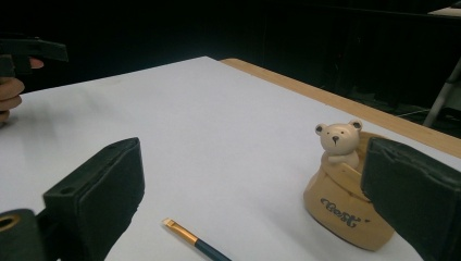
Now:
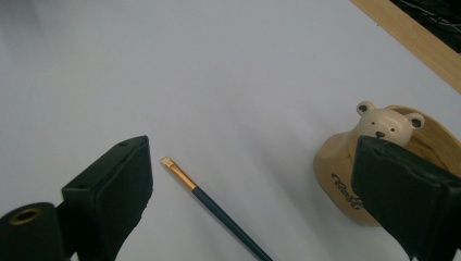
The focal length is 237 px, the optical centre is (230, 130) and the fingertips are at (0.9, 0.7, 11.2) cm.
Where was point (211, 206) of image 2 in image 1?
[213, 255]
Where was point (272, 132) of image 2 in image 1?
[260, 185]
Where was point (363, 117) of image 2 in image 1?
[321, 135]
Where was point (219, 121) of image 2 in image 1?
[212, 183]
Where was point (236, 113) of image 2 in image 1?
[226, 176]
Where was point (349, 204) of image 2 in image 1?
[345, 224]
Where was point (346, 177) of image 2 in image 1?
[333, 196]
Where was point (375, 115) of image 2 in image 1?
[328, 129]
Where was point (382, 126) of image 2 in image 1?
[335, 133]
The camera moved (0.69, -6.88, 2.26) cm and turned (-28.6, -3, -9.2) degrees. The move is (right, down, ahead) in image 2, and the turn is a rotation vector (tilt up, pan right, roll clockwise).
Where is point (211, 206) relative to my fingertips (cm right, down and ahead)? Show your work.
In image 1: (213, 255)
Lens distortion: small
With the camera's turn undone = (213, 255) rotated by (28.6, 3, 9.2) degrees = (218, 124)
Disparity in y = 124 - 206 = -82 px
Pixels from centre = 124 - 130 = -6 px
Depth = (focal length × move down - pixels from centre × move ahead) / disparity = (237 × (-6.88) - (-6) × 2.26) / (-82) = (-1630.56 - (-13.56)) / (-82) = -1617 / (-82) = 19.7 cm
Right of the camera = (x - centre x) × depth / focal length = (211 - 230) × 19.7 / 237 = -1.6 cm
Down from the camera = (y - centre y) × depth / focal length = (206 - 130) × 19.7 / 237 = 6.3 cm
Offset = (right, down, depth) - fingertips = (-1.6, 6.3, 19.7) - (0.9, 0.7, 11.2) = (-2.5, 5.6, 8.5) cm
Between the fingers? no
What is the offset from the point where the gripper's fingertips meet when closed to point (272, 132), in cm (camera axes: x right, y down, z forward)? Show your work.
In image 1: (260, 185)
Lens distortion: small
With the camera's turn undone = (260, 185) rotated by (28.6, 3, 9.2) degrees = (274, 70)
Disparity in y = 70 - 132 = -62 px
Pixels from centre = 70 - 130 = -60 px
Depth = (focal length × move down - pixels from centre × move ahead) / disparity = (237 × (-6.88) - (-60) × 2.26) / (-62) = (-1630.56 - (-135.6)) / (-62) = -1494.96 / (-62) = 24.1 cm
Right of the camera = (x - centre x) × depth / focal length = (272 - 230) × 24.1 / 237 = 4.3 cm
Down from the camera = (y - centre y) × depth / focal length = (132 - 130) × 24.1 / 237 = 0.2 cm
Offset = (right, down, depth) - fingertips = (4.3, 0.2, 24.1) - (0.9, 0.7, 11.2) = (3.4, -0.5, 12.9) cm
Between the fingers? no
